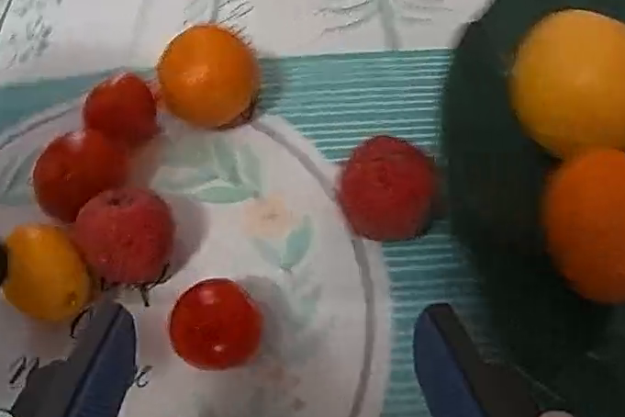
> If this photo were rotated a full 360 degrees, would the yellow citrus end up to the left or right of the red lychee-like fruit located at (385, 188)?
Right
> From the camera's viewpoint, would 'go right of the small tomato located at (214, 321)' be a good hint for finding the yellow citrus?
Yes
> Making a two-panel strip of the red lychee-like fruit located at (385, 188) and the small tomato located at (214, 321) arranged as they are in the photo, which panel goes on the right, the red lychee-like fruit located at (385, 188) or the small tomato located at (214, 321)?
The red lychee-like fruit
